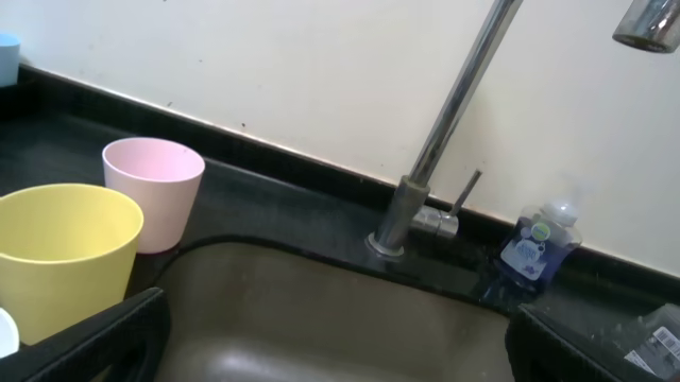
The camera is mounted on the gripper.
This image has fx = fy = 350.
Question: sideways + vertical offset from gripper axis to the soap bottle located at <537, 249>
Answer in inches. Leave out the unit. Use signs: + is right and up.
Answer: (9.8, -7.7)

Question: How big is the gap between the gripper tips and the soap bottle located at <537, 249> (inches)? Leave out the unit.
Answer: 16.9

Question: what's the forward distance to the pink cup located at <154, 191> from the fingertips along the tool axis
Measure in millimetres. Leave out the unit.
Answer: 172

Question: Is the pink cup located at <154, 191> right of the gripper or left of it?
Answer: left

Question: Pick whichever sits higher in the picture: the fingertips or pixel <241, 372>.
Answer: the fingertips

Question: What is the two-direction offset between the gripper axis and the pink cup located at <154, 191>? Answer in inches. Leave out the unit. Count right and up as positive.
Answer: (-5.9, -2.1)

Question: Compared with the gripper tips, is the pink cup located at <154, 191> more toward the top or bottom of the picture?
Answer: top

